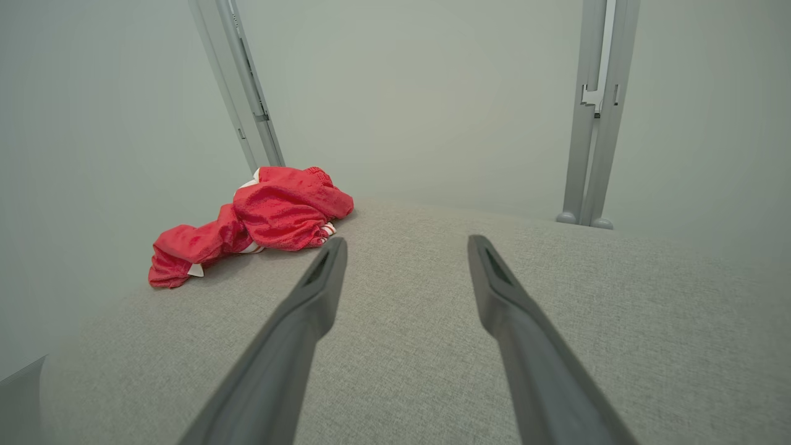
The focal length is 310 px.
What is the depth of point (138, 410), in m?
0.254
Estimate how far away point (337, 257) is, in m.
0.098
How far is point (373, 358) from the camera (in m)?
0.247
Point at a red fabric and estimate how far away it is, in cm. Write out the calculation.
Location: (281, 209)
Edges: (153, 245), (341, 191)
Apparent span = sqrt((341 - 153)^2 + (245 - 191)^2) = 196 px
True span ≈ 26.1 cm
Distance from the camera = focal length * true span / apparent span = 310 * 26.1 / 196 = 41.3 cm
